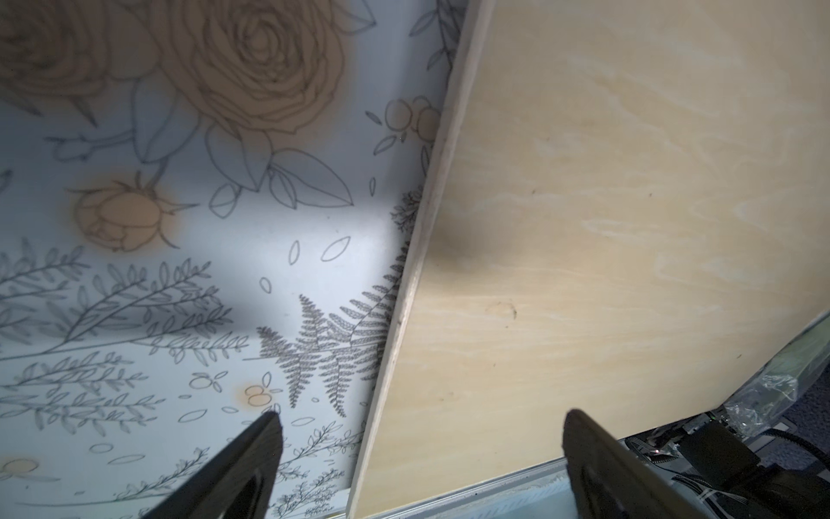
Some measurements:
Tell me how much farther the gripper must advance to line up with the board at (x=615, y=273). Roughly 6.6 cm.
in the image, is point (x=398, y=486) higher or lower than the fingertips Lower.
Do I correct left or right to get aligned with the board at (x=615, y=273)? Right.
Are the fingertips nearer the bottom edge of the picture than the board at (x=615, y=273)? Yes.
